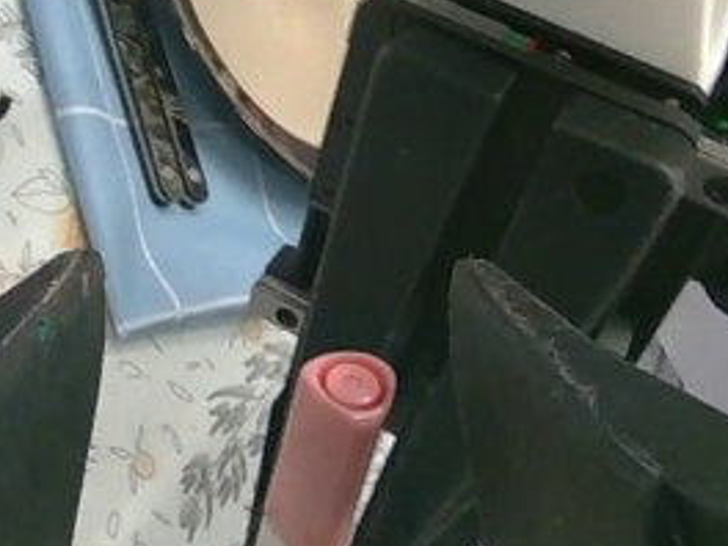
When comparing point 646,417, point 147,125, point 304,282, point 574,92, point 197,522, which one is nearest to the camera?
point 646,417

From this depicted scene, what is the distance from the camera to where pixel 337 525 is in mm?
147

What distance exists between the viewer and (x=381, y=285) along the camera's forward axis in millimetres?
186

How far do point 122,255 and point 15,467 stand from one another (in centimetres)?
29.8

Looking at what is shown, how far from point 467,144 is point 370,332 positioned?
0.120ft

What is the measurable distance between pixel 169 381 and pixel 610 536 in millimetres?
335

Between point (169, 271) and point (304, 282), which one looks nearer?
point (304, 282)

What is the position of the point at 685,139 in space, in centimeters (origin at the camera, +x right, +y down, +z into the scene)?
(5.0, -2.1, 17.3)

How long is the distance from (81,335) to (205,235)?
12.07 inches

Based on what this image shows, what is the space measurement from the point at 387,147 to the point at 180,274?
24.5 centimetres

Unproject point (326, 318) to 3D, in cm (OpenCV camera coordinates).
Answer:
(-0.7, 0.8, 19.0)

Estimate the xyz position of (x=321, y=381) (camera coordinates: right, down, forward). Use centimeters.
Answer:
(-0.5, 1.3, 13.7)

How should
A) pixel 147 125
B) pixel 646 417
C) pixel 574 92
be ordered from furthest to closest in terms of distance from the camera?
1. pixel 147 125
2. pixel 574 92
3. pixel 646 417

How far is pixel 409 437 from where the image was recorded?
0.604 feet

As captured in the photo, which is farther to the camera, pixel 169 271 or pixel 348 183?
pixel 169 271

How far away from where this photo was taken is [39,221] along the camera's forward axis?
0.374 metres

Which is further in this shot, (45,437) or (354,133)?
(354,133)

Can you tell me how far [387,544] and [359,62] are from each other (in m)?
0.081

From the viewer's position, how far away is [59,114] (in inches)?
15.39

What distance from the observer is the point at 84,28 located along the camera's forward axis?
40.8 centimetres

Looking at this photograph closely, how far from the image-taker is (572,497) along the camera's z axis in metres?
0.089

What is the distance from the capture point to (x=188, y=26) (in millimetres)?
430

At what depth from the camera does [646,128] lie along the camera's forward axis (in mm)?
172
